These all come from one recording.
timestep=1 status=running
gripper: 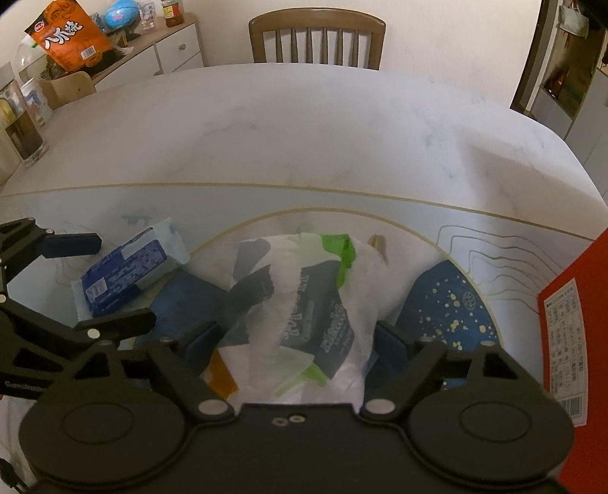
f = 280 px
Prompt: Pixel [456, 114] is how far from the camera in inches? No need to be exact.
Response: 12

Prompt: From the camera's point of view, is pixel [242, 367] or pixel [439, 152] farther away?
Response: pixel [439, 152]

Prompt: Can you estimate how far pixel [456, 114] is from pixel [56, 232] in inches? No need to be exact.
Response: 20

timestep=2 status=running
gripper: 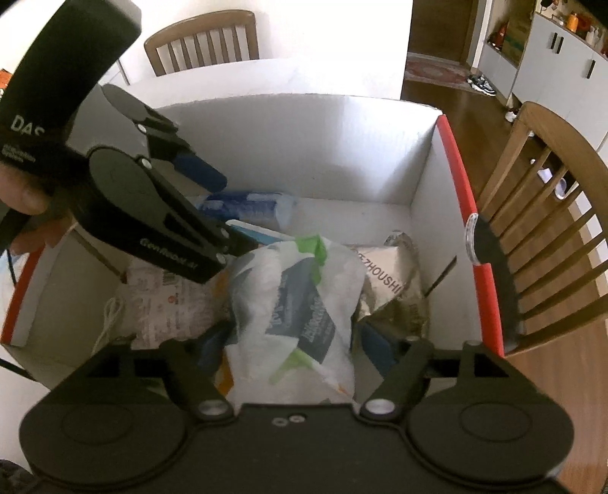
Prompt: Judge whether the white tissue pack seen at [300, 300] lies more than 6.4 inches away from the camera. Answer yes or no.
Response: No

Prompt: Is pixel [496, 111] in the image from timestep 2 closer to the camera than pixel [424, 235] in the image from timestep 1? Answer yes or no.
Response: No

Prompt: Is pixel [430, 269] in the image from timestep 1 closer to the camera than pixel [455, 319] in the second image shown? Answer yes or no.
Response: No

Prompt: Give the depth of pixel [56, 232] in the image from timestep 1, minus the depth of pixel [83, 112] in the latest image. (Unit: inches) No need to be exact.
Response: 5

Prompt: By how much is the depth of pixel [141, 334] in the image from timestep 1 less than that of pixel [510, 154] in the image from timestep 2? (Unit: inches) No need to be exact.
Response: 13

